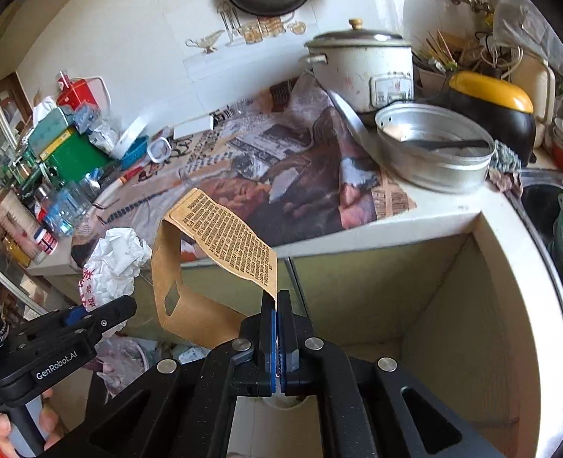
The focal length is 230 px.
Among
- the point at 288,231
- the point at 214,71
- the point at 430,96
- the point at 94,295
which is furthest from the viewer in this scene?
the point at 214,71

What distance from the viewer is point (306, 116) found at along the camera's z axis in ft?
1.511

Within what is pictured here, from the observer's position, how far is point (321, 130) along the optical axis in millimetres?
406

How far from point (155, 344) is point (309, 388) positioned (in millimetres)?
1208

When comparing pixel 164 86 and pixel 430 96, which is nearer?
pixel 430 96

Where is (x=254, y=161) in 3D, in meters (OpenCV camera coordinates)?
(-0.054, -0.138, 0.460)

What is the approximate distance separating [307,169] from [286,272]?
0.611ft

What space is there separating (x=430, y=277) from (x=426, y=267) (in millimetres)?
58

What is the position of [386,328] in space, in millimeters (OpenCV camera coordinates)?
(352, 326, 671)

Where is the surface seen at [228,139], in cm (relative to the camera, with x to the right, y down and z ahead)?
(-14.0, -24.1, 58.3)

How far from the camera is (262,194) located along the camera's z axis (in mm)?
377

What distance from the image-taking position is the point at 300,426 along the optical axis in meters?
0.664

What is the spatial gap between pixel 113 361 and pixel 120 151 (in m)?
0.962

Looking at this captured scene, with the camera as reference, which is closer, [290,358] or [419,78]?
[290,358]

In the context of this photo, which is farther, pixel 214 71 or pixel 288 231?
pixel 214 71

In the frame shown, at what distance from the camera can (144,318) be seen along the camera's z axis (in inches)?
27.03

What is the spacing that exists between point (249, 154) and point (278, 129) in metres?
0.124

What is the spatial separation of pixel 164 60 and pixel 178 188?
1.662 feet

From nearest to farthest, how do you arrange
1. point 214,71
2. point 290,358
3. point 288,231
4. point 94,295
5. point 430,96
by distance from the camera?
point 290,358 → point 94,295 → point 288,231 → point 430,96 → point 214,71

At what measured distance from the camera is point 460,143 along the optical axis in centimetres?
30.0

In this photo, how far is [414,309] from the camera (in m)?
0.550

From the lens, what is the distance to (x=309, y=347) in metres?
0.078

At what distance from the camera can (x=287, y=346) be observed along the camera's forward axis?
79 millimetres
